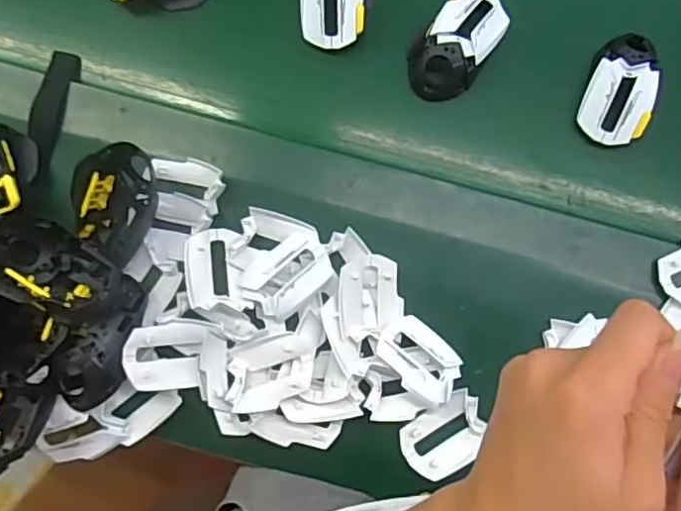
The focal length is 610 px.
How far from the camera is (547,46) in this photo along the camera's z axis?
0.592m

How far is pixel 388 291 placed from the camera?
566 mm

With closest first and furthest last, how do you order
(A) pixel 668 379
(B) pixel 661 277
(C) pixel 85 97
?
1. (A) pixel 668 379
2. (B) pixel 661 277
3. (C) pixel 85 97

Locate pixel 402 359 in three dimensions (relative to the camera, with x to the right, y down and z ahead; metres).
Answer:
(0.055, 0.093, 0.546)

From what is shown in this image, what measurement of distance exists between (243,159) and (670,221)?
41.4 centimetres

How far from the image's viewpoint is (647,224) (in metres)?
0.563

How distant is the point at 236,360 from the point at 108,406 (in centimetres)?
12.4

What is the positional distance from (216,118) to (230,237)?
12.0 cm

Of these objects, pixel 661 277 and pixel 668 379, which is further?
pixel 661 277

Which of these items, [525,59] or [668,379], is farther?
[525,59]

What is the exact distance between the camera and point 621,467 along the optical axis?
22.0 cm

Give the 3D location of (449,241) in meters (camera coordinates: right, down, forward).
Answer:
(0.103, -0.014, 0.567)

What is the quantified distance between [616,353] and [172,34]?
543 mm

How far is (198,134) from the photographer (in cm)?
59.9

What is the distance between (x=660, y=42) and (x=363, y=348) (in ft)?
1.412

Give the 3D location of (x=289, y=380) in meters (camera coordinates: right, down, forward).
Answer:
(-0.045, 0.111, 0.554)

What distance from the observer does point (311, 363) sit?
54.5 cm

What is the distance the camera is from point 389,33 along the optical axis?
60.2 cm

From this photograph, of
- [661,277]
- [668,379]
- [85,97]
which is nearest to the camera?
[668,379]

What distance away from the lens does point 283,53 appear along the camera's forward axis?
60.3cm

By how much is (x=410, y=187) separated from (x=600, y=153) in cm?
18.8

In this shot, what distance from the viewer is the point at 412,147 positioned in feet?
1.957

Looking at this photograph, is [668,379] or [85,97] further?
[85,97]
